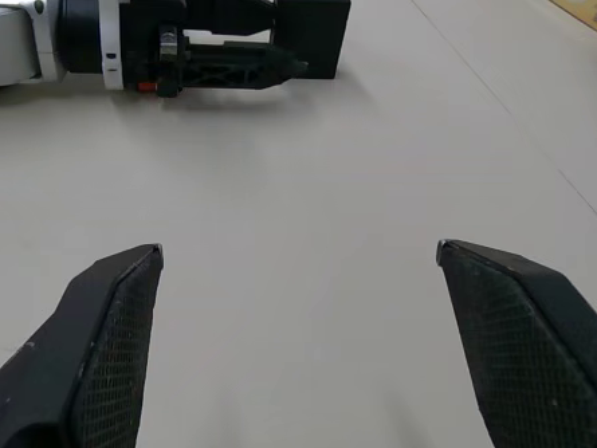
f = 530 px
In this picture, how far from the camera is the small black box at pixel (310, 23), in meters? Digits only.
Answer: 0.308
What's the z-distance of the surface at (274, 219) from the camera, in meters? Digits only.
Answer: 0.258
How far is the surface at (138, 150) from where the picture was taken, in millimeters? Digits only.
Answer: 276
